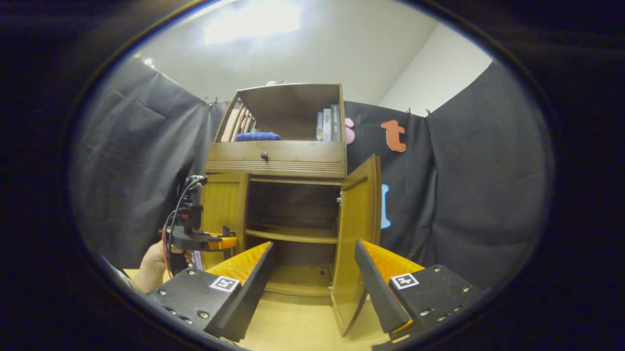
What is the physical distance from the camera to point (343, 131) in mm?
569

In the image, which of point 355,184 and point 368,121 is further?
point 368,121

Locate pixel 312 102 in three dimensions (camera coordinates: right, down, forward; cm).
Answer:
(-0.5, -50.4, 79.7)

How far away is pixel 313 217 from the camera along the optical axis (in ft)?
2.665

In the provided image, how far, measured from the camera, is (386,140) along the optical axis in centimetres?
94.0

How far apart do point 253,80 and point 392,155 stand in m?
1.975

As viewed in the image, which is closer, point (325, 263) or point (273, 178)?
point (273, 178)

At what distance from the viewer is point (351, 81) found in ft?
5.624

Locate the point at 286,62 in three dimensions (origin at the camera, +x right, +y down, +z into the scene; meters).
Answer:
(-0.316, -1.596, 1.345)

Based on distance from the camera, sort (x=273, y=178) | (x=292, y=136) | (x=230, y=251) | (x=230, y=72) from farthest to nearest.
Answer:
(x=230, y=72) → (x=292, y=136) → (x=273, y=178) → (x=230, y=251)

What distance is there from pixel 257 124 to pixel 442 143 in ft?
4.345

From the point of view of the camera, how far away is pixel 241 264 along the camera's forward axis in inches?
3.80

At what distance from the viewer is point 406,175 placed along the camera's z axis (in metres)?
0.877

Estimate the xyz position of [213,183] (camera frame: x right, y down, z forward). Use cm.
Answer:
(-36.2, 1.7, 48.2)

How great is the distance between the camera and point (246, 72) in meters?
1.407

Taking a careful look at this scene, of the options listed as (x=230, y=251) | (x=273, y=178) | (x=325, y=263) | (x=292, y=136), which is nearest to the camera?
(x=230, y=251)

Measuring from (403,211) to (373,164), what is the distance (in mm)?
786

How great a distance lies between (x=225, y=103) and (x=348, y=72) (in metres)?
1.589

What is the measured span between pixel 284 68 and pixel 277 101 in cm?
123.3

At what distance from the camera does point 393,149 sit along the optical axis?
3.031 feet

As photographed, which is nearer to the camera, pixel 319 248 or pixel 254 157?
pixel 254 157

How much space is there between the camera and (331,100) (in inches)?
30.35

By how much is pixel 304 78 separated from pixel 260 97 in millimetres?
1318
